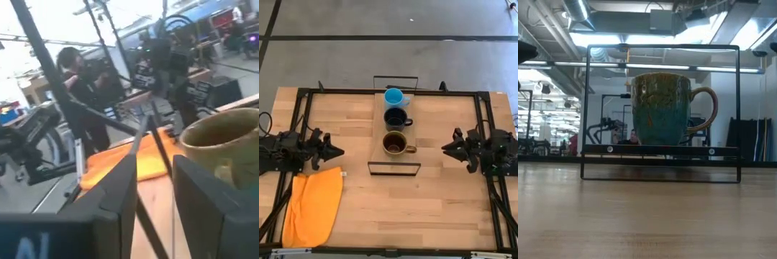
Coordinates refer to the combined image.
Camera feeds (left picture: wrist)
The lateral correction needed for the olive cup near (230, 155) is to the right.
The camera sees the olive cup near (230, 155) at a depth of 22 cm.
